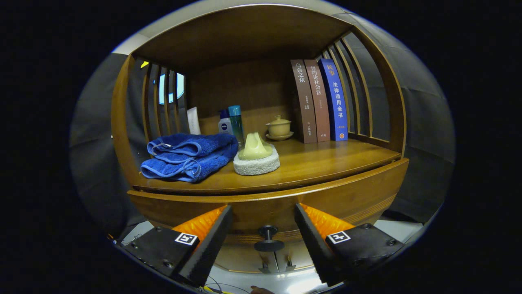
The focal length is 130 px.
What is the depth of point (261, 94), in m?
0.448
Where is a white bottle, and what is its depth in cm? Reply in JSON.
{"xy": [223, 125], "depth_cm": 42.7}
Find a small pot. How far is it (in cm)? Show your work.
Position in the image: (279, 125)
Edge pixels: (268, 127), (290, 124)
Size in the image = sqrt((290 - 268)^2 + (127 - 124)^2) = 22 px
Physical size ≈ 6.6 cm
Distance from the camera = focal length * physical size / size in the image = 130 * 6.6 / 22 = 39.0 cm
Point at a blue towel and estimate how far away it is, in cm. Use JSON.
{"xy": [191, 155], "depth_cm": 20.6}
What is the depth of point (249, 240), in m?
0.135
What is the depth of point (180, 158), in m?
0.202
